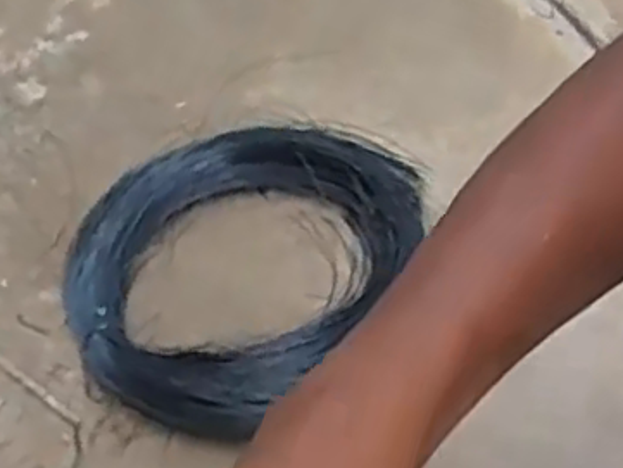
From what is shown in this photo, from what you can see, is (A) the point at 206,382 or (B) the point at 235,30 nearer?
(A) the point at 206,382

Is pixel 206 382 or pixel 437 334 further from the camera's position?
pixel 206 382

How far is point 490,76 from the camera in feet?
3.50

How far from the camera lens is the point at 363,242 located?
3.004ft

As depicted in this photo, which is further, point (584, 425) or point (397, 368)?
point (584, 425)

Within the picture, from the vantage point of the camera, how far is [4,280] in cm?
95.7

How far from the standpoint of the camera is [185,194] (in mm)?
942

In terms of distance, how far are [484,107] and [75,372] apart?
18.51 inches

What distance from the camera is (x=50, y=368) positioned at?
2.882ft

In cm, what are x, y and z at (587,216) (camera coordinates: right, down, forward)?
(8.7, -0.5, 32.4)

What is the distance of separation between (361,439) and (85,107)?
85.7 centimetres

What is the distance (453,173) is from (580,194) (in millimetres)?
642

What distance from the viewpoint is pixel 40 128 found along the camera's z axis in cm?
107.6

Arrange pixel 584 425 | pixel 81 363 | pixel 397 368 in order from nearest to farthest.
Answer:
pixel 397 368 < pixel 584 425 < pixel 81 363

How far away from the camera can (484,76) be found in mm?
1067

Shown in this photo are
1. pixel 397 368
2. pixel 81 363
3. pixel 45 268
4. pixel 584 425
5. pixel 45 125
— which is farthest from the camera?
pixel 45 125

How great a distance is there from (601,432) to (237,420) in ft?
0.90

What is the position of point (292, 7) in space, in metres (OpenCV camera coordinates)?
(-0.020, -0.246, 1.136)

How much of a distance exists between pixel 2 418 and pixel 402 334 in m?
0.62

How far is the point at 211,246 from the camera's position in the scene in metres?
0.95

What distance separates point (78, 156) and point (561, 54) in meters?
0.51

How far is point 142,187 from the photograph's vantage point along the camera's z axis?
37.75 inches

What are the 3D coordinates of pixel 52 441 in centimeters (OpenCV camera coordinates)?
(-20.5, 16.4, 83.0)
